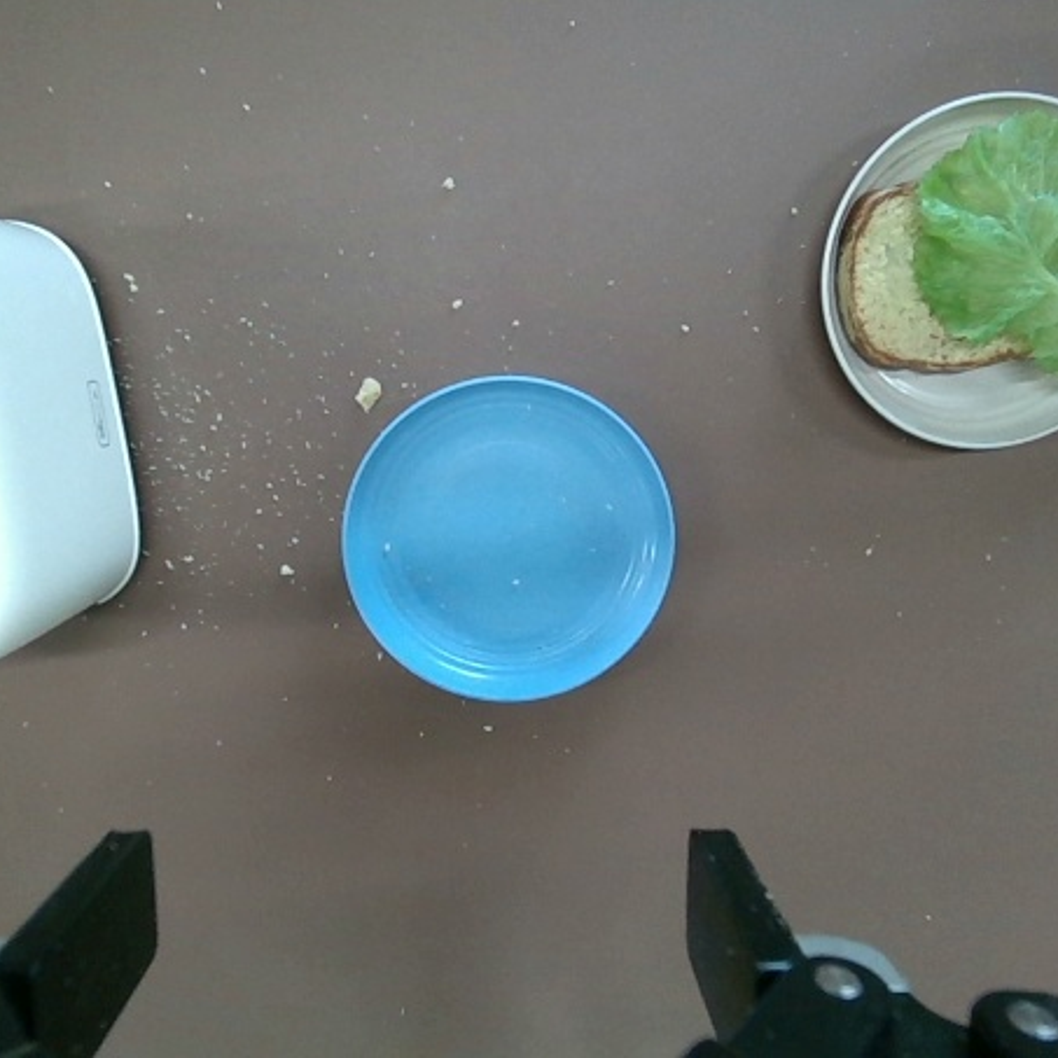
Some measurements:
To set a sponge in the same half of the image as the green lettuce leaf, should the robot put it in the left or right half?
right
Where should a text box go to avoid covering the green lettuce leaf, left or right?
left
